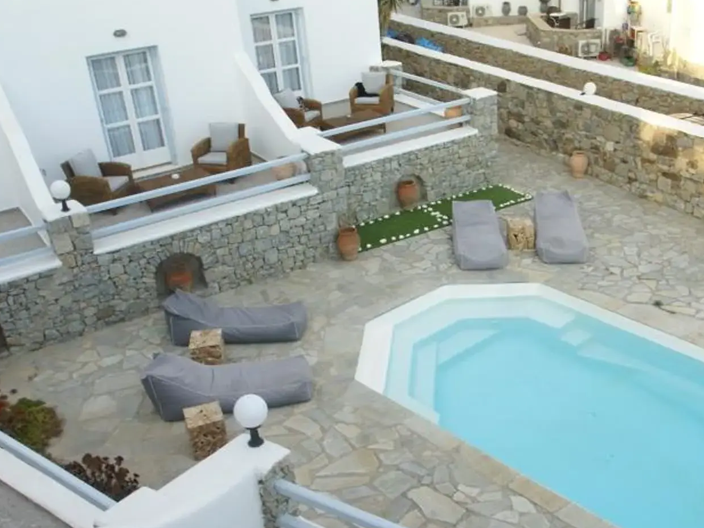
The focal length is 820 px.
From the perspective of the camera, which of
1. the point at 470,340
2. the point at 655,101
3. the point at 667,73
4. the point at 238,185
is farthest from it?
the point at 667,73

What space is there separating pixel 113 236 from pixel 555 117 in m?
10.8

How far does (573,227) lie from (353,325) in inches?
198

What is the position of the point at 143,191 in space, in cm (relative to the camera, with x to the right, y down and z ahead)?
(-369, -128, 1564)

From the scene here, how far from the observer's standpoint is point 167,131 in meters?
17.4

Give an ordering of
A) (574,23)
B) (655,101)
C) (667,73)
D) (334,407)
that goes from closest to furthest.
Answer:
(334,407), (655,101), (667,73), (574,23)

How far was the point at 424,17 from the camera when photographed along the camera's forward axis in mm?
37192

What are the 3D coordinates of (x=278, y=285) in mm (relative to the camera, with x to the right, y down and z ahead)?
(-1271, 414, 15437)

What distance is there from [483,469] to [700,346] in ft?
15.7

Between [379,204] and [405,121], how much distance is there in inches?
144

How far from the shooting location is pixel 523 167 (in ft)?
64.9

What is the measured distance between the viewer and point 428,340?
1401 cm

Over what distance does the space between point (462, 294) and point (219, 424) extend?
5566 mm

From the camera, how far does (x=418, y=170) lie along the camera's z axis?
17.6 meters

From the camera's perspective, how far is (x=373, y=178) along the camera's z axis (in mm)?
16930

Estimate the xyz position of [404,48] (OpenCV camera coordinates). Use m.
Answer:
(1.69, -6.37, 24.86)

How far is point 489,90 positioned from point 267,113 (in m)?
5.70

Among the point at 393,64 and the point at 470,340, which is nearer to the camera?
the point at 470,340

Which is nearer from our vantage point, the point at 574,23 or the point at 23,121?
the point at 23,121

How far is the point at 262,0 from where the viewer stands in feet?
61.4

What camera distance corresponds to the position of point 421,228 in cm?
1706

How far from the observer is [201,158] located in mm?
17122

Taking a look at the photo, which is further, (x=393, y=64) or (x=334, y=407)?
(x=393, y=64)
